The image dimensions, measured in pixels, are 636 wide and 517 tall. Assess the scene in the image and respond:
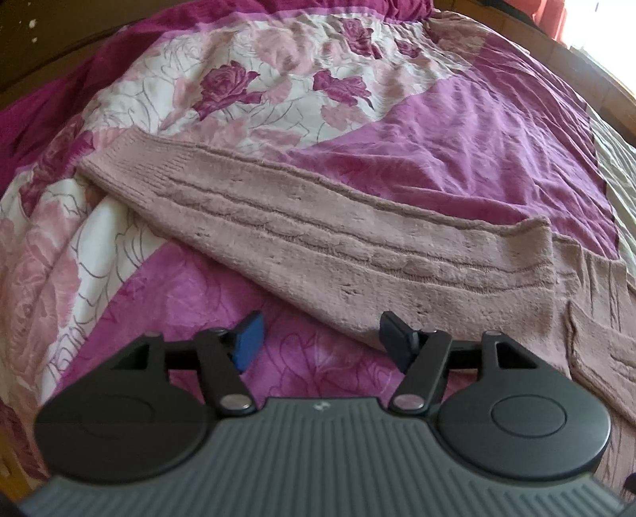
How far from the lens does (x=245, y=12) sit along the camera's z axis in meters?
0.338

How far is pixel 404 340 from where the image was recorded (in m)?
0.102

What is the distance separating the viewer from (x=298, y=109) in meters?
0.299

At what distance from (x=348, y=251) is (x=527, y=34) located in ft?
7.594

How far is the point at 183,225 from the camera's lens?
179 mm

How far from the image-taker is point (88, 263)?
5.91 inches

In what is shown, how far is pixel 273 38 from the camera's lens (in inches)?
13.65

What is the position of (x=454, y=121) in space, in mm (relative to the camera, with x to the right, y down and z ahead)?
(192, -179, 373)

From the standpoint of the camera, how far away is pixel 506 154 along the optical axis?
340 millimetres

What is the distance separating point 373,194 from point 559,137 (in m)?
0.572

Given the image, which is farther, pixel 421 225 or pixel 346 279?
pixel 421 225

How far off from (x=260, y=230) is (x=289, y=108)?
0.173 m

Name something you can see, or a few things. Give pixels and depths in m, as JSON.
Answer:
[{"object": "bedspread", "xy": [457, 131], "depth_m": 0.345}, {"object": "rose-print panel", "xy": [247, 88], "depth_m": 0.295}]

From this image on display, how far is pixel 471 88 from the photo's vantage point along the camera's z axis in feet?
1.703

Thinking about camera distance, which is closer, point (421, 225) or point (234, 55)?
point (421, 225)

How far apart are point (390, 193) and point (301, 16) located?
0.406 m

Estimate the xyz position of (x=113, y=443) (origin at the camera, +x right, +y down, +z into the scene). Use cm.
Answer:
(-4.2, 4.0, 3.7)

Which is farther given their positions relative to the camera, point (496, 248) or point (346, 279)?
point (496, 248)
